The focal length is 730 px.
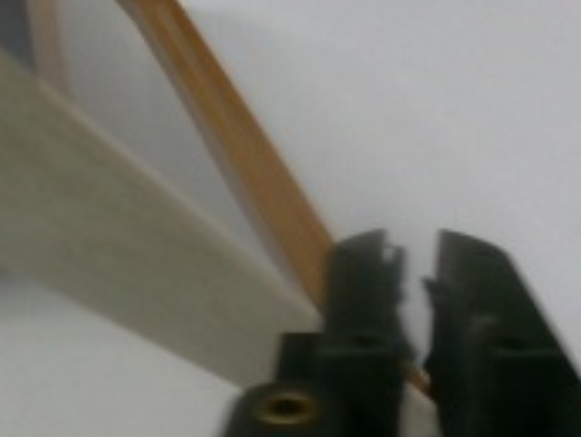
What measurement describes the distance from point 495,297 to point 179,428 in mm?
145

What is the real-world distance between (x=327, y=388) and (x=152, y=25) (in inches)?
10.51

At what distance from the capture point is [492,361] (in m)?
0.074

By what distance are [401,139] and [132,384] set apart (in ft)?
0.429

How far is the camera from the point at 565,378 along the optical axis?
74 millimetres

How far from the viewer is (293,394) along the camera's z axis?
7.1cm

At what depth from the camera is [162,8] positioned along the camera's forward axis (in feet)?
1.054

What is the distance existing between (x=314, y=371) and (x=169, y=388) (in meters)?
0.149

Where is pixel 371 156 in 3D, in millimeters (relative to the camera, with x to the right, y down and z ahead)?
(30, -23, 271)

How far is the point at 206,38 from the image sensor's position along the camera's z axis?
339 mm

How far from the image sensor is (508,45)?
301mm

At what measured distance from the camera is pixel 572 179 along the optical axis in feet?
0.811

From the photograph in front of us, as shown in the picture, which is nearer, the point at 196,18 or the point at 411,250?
the point at 411,250

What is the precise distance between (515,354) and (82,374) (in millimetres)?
181

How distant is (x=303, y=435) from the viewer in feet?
0.212

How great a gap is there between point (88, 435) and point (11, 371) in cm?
3.8

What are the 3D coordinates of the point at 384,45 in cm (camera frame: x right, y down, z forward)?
(4.1, -7.4, 31.5)

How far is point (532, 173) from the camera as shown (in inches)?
9.94

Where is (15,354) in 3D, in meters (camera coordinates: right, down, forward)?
(-0.088, 0.044, 0.238)
